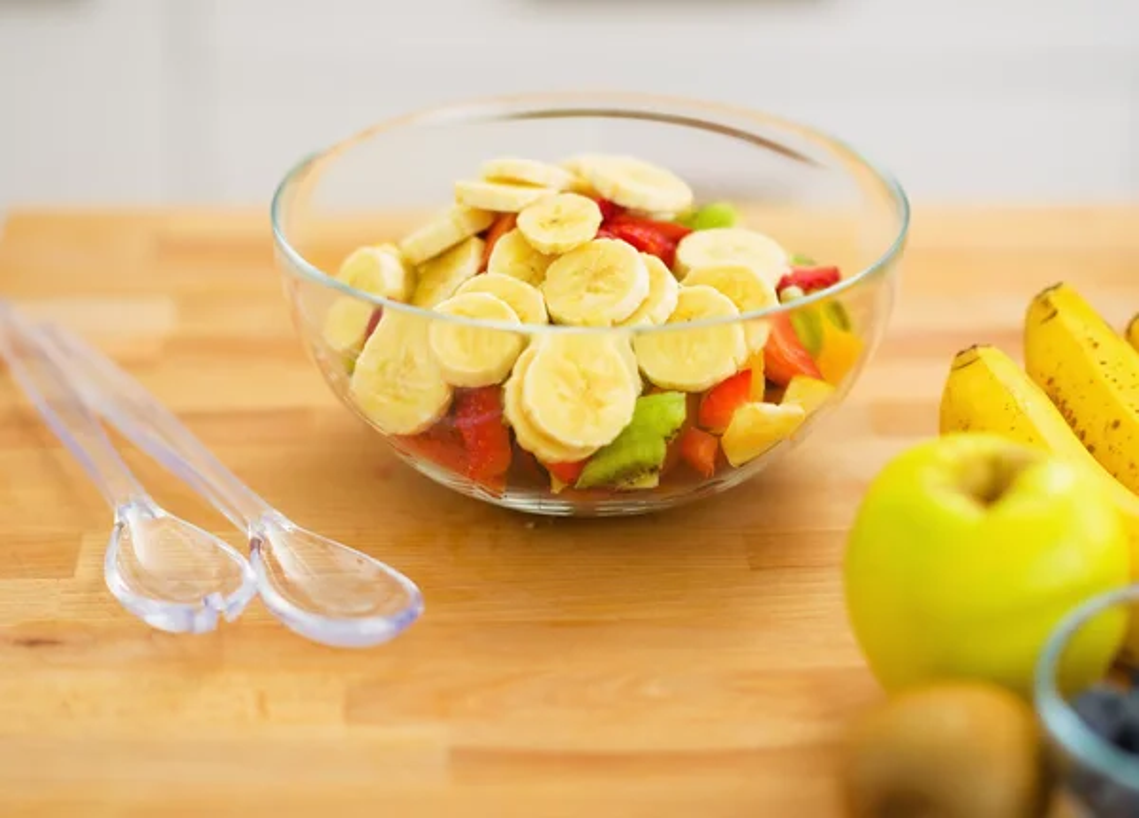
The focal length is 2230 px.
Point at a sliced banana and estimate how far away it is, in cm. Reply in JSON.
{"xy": [399, 378], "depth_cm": 75.8}
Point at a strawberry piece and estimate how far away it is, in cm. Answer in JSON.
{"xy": [483, 431], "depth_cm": 75.1}
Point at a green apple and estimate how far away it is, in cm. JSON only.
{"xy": [980, 566], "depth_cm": 64.4}
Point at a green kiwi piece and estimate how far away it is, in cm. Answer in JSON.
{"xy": [636, 443], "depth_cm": 74.3}
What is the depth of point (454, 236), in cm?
80.7
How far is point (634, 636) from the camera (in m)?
0.730
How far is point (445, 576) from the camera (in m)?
0.764
